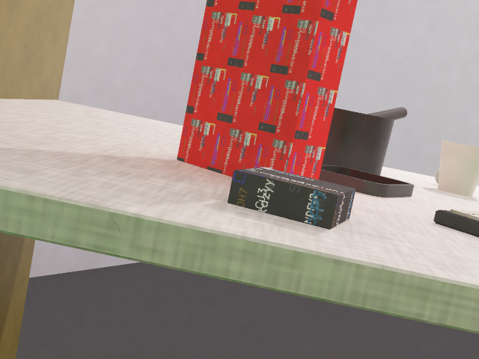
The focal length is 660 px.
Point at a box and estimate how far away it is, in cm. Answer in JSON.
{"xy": [292, 197], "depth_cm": 49.9}
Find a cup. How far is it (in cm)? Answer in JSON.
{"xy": [459, 168], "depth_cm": 103.3}
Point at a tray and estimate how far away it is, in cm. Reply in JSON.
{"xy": [364, 185], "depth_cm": 77.8}
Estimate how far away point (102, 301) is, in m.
2.999
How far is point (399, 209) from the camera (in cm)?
69.6
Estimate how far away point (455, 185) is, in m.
1.040
